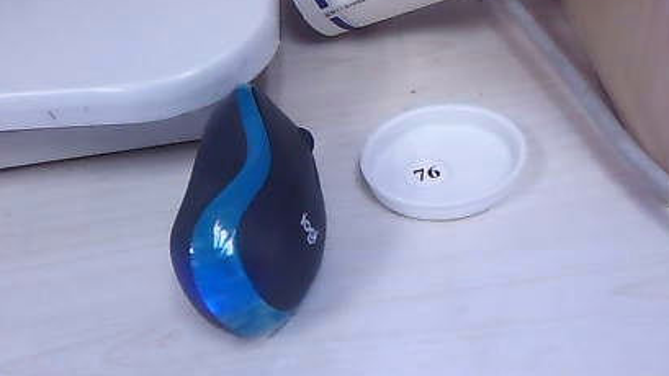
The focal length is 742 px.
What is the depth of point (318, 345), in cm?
25.6
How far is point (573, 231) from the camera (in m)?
0.277
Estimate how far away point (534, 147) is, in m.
0.312
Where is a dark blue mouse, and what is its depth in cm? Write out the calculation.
Location: (250, 226)
Edge pixels: (187, 191), (324, 236)
Apparent span = √((324 − 187)² + (236 − 191)²) = 144 px
True span ≈ 4.8 cm
Distance from the camera = focal length × true span / apparent span = 742 × 4.8 / 144 = 24.7 cm
